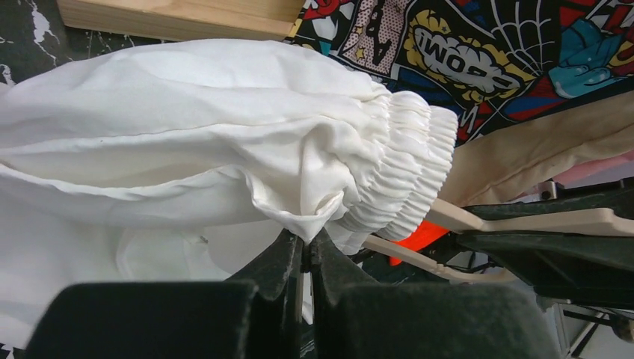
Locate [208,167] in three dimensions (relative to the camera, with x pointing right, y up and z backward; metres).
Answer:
(-0.039, 0.006, -0.124)

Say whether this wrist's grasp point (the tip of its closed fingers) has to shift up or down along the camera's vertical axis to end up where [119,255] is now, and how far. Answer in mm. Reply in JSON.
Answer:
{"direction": "down", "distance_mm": 48}

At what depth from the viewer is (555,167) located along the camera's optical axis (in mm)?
437

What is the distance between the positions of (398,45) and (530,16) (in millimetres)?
162

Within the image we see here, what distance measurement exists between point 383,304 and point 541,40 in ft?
1.229

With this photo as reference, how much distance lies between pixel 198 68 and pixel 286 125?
0.142 feet

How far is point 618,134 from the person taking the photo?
1.237 feet

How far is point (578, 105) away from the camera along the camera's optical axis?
34.8 cm

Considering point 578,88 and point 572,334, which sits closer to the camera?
point 578,88

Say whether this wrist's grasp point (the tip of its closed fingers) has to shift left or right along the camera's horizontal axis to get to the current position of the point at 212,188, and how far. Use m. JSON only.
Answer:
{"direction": "left", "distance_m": 0.035}

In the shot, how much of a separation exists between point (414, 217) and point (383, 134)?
1.60 inches

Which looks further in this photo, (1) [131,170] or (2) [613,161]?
(2) [613,161]

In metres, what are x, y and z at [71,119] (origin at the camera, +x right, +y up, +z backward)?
(-0.084, 0.022, -0.112)

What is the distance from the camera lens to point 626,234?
5.94 inches

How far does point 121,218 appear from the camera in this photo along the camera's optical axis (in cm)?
12.3

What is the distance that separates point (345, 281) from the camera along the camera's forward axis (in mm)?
76

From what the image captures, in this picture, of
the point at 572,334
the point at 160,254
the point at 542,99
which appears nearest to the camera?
the point at 160,254

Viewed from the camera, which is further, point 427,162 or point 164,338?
point 427,162

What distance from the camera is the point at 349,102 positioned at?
0.134 meters

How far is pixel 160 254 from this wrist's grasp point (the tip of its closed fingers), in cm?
21.5

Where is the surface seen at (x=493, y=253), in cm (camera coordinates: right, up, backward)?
(10.3, -4.0, -18.1)

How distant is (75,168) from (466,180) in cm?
51.3

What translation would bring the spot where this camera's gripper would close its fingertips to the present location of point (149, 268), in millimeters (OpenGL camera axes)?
(-150, -63, -152)

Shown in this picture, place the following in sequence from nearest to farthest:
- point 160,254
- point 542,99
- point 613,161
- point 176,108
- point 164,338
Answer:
point 164,338
point 176,108
point 160,254
point 542,99
point 613,161

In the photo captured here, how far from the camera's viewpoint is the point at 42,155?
11.1cm

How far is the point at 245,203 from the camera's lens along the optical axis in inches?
5.03

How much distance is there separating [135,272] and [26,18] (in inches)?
9.58
